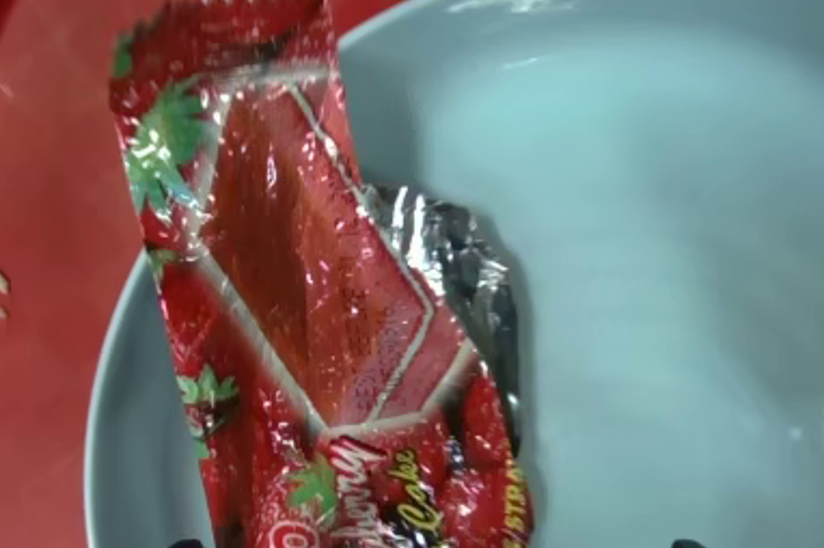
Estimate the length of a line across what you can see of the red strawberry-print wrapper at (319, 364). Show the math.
Physical size ~ 5.9 cm
Edges: (181, 396), (514, 320)
Size in the image = sqrt((514 - 181)**2 + (396 - 320)**2) = 342 px
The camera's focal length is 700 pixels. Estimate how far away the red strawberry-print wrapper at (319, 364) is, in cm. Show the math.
Distance from the camera = focal length * physical size / size in the image = 700 * 5.9 / 342 = 12.1 cm
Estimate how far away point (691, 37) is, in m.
0.117
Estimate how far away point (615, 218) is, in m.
0.128
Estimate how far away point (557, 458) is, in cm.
13.8
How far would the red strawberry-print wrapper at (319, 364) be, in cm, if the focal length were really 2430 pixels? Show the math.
Distance from the camera = focal length * physical size / size in the image = 2430 * 5.9 / 342 = 41.9 cm
